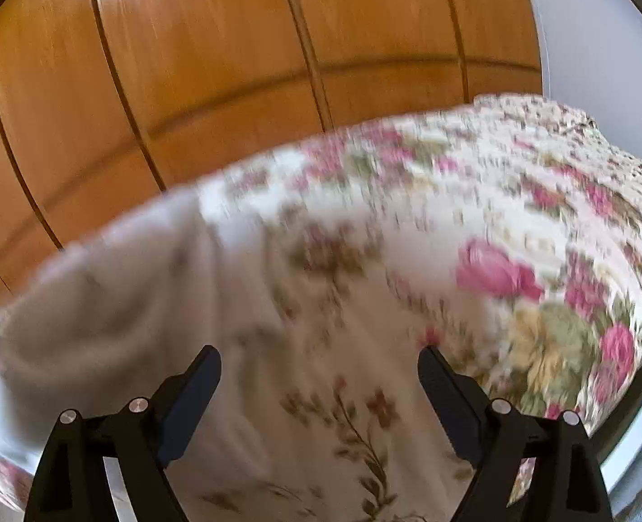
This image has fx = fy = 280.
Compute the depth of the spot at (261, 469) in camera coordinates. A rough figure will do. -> About 10 cm.
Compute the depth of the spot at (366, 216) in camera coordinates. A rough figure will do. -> About 24 cm.
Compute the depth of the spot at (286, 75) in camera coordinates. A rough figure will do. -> About 46 cm.
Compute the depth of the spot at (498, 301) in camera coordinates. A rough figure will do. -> About 14 cm.
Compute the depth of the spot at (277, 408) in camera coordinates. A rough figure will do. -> About 13 cm.
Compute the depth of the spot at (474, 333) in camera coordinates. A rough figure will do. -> About 13 cm.
